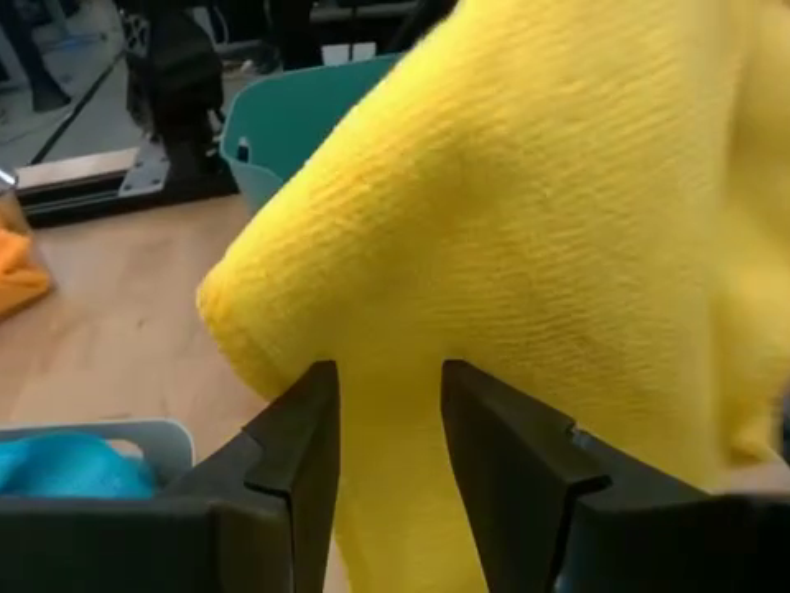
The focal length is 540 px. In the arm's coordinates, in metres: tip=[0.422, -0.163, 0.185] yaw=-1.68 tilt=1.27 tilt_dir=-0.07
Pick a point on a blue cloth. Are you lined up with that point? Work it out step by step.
Blue cloth: at (56, 463)
Going straight down, the gripper lands at: (399, 489)
Gap right in the picture ≈ -0.150 m
Gap up in the picture ≈ 0.068 m
Picture right, in the arm's axes = (cos(yaw), sin(yaw)) = (cos(-1.68), sin(-1.68)) = (-0.109, -0.994)
Picture up, in the arm's axes = (-sin(yaw), cos(yaw)) = (0.994, -0.109)
Move = gap right × picture right + gap up × picture up = -0.150 × (-0.109, -0.994) + 0.068 × (0.994, -0.109) = (0.084, 0.142) m
Target = tip + move = (0.422, -0.163) + (0.084, 0.142) = (0.506, -0.021) m
Length of the move = √(0.084² + 0.142²) = 0.165 m
Lined up (within 0.02 m)? 0.165 ≥ 0.02, so no
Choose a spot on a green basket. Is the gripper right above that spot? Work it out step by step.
Green basket: at (287, 112)
Going straight down, the gripper lands at: (399, 489)
Gap right in the picture ≈ -0.069 m
Gap up in the picture ≈ 0.414 m
Picture right, in the arm's axes = (cos(yaw), sin(yaw)) = (cos(-1.68), sin(-1.68)) = (-0.109, -0.994)
Picture up, in the arm's axes = (-sin(yaw), cos(yaw)) = (0.994, -0.109)
Move = gap right × picture right + gap up × picture up = -0.069 × (-0.109, -0.994) + 0.414 × (0.994, -0.109) = (0.419, 0.023) m
Target = tip + move = (0.422, -0.163) + (0.419, 0.023) = (0.841, -0.140) m
Length of the move = √(0.419² + 0.023²) = 0.420 m
Lined up (within 0.02 m)? 0.420 ≥ 0.02, so no
